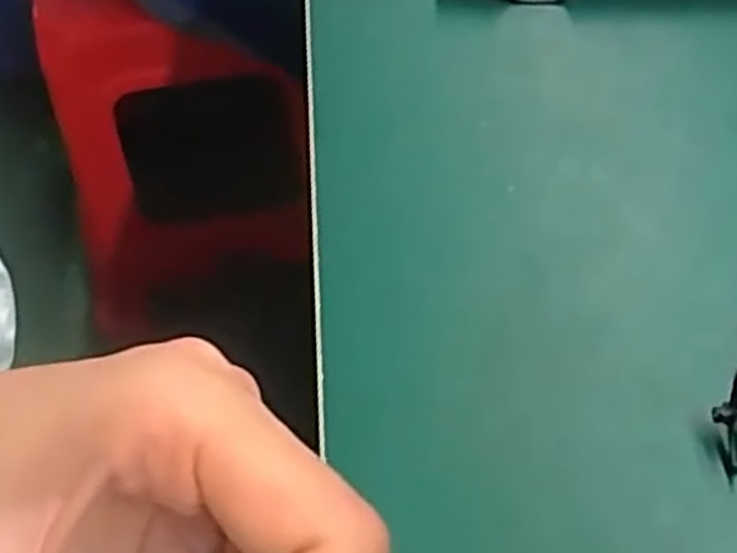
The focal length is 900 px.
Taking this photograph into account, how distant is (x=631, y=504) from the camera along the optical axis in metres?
0.296

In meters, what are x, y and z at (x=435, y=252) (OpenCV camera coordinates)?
(0.026, -0.009, 0.350)

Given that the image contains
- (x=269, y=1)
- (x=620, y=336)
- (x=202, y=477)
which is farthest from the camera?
(x=269, y=1)

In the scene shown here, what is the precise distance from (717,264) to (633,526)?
0.362 feet

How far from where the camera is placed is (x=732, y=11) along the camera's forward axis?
41.5cm

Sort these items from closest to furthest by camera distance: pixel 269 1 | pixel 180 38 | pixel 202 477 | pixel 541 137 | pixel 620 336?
pixel 202 477, pixel 620 336, pixel 541 137, pixel 269 1, pixel 180 38

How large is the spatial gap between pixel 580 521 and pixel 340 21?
25.0 cm

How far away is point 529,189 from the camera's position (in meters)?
0.365

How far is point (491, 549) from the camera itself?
0.947ft

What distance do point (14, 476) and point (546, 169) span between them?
0.262 metres

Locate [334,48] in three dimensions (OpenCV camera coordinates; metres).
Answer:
(-0.016, -0.105, 0.411)

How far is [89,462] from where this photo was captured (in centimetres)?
16.1

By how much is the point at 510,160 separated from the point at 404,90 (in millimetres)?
61

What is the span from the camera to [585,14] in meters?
0.418

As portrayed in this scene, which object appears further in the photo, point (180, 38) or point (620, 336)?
point (180, 38)

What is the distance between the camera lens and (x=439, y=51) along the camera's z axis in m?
0.414

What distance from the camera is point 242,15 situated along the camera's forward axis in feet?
2.514

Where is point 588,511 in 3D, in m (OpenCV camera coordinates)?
(0.072, 0.076, 0.296)

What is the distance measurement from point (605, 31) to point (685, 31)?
36mm

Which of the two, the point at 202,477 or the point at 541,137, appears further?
the point at 541,137

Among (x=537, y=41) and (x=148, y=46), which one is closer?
(x=537, y=41)

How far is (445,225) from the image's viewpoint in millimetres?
356

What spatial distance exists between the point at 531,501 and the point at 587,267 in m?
0.096
